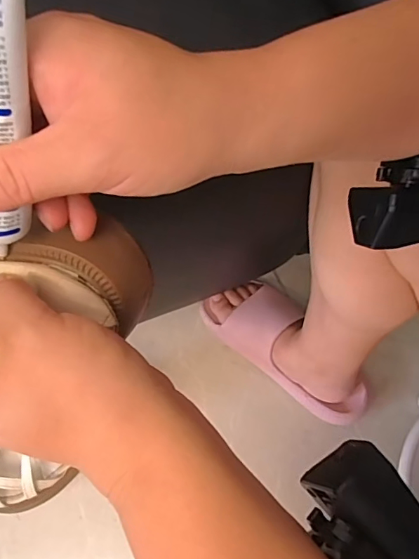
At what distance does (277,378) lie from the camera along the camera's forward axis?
638 mm

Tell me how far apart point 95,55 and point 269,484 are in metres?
0.58

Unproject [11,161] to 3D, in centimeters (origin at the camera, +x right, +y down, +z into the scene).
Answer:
(-6.8, -4.0, 14.4)

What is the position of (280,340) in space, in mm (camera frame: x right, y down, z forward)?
(83, 77, 587)

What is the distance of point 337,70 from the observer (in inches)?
6.54

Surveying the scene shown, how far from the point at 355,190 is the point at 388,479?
0.456 feet

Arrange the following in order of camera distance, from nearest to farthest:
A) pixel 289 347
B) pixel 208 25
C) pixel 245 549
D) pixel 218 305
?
pixel 245 549 → pixel 208 25 → pixel 289 347 → pixel 218 305

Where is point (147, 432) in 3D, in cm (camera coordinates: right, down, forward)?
(-2.3, 5.3, 15.2)

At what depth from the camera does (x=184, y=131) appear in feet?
0.50

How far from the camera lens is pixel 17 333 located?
152 millimetres

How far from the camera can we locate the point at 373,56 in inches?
6.64

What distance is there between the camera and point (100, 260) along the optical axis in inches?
8.10

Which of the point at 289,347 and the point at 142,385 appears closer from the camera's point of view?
the point at 142,385

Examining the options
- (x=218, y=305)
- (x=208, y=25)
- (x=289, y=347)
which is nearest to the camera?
(x=208, y=25)

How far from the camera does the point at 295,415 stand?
0.64m

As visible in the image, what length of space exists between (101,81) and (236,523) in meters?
0.15

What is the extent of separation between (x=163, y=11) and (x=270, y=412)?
1.640 ft

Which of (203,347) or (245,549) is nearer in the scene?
(245,549)

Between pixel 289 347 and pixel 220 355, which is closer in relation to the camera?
pixel 289 347

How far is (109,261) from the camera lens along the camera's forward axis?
0.683 feet

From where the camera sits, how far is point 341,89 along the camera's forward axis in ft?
0.55

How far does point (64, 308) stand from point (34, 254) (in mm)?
30

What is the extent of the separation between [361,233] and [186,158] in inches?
4.87
